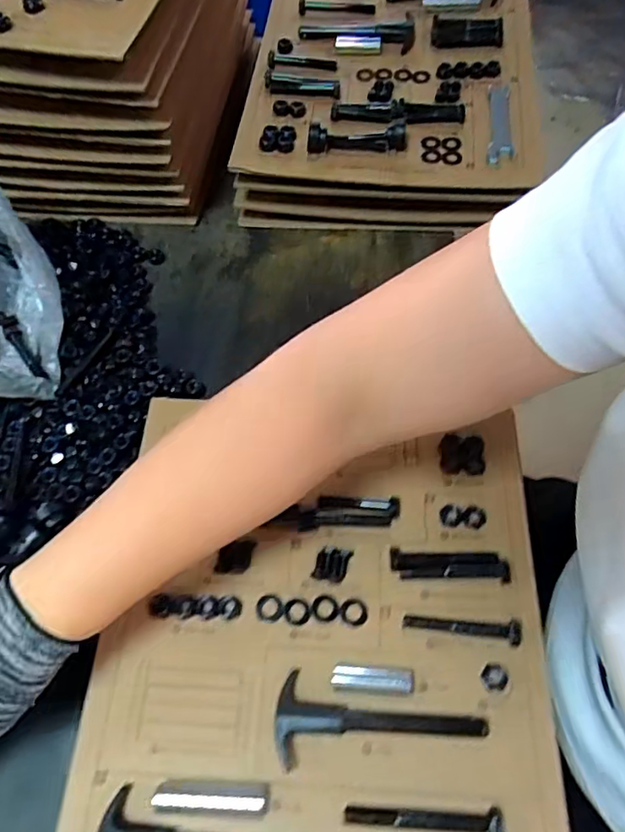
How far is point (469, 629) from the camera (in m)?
0.39
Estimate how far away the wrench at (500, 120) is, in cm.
60.7
